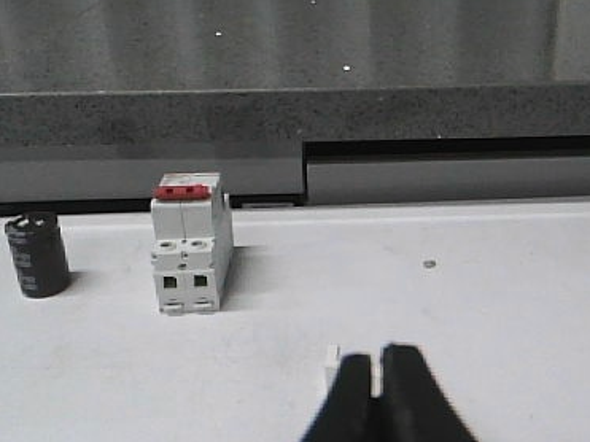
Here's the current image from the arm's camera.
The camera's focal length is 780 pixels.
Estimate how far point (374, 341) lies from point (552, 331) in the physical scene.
101 millimeters.
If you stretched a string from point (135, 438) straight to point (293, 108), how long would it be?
251 millimeters.
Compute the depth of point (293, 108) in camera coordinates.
544 millimeters.
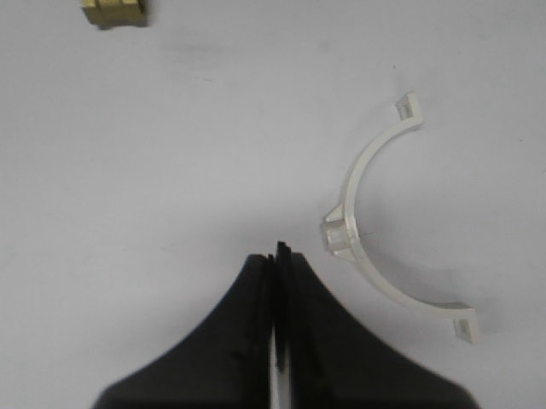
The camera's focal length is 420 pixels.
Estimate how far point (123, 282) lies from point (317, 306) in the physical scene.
200 millimeters.
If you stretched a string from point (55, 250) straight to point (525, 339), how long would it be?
293 millimeters.
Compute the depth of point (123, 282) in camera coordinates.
258 millimeters.
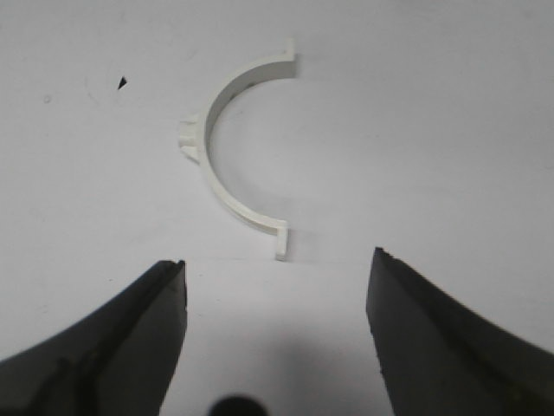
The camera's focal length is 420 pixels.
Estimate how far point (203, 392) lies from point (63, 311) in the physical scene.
95 millimeters.
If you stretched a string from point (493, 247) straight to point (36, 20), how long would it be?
355 millimeters.
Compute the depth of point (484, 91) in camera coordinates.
304 millimeters.
